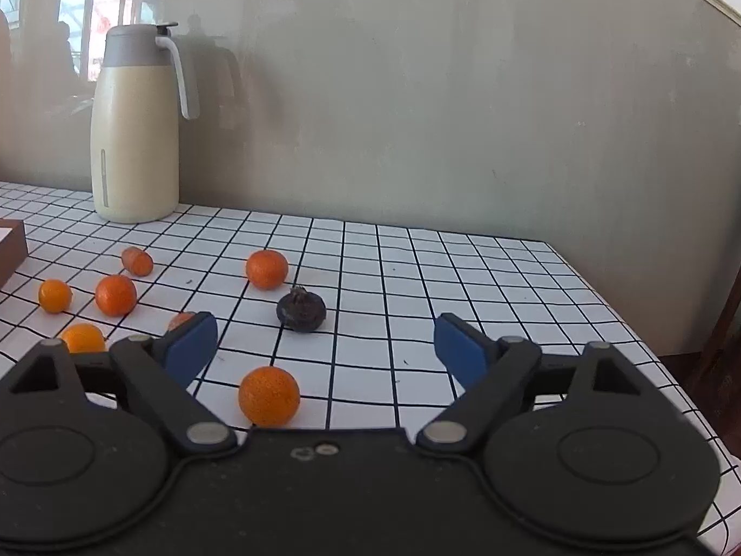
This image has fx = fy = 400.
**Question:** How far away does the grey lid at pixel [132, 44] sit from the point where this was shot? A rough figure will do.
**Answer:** about 45 cm

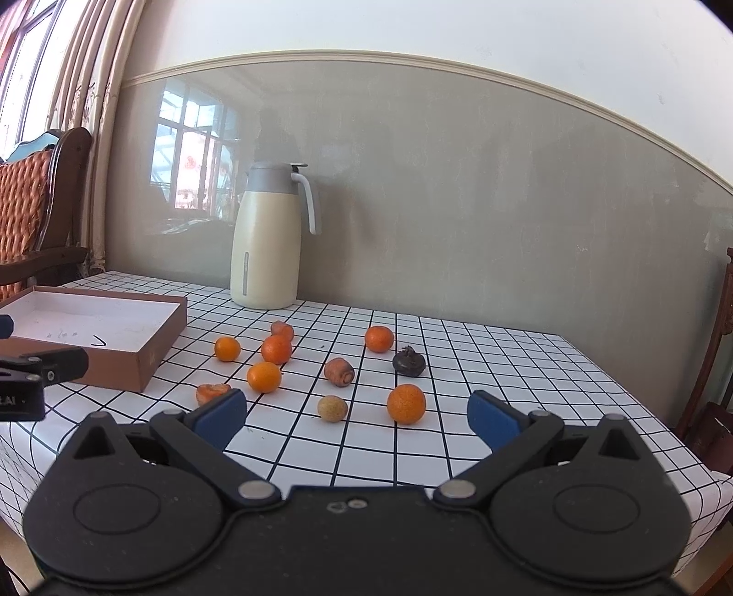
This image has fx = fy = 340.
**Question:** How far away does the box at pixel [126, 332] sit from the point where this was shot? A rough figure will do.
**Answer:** about 43 cm

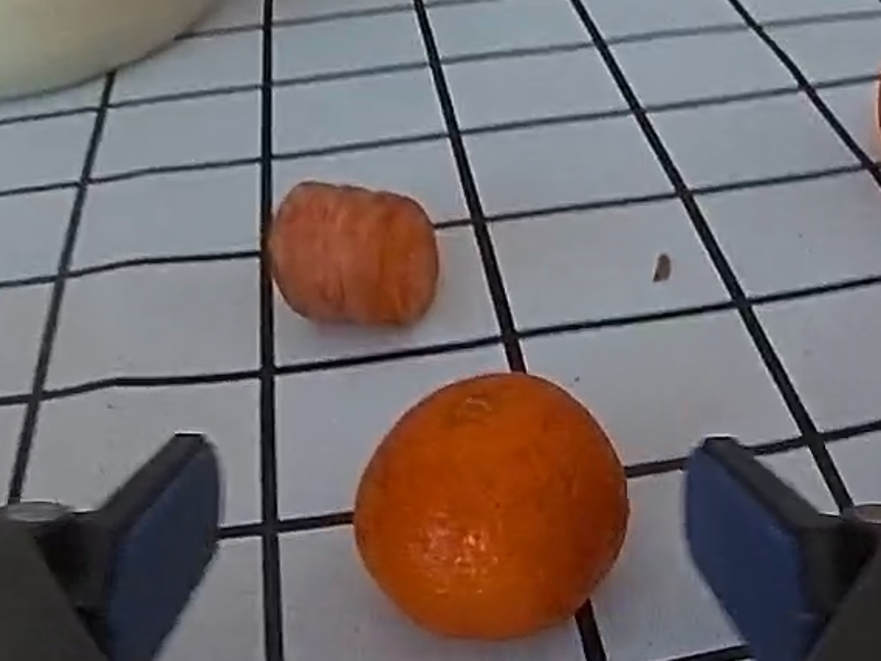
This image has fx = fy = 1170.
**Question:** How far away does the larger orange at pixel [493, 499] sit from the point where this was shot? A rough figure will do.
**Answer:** about 16 cm

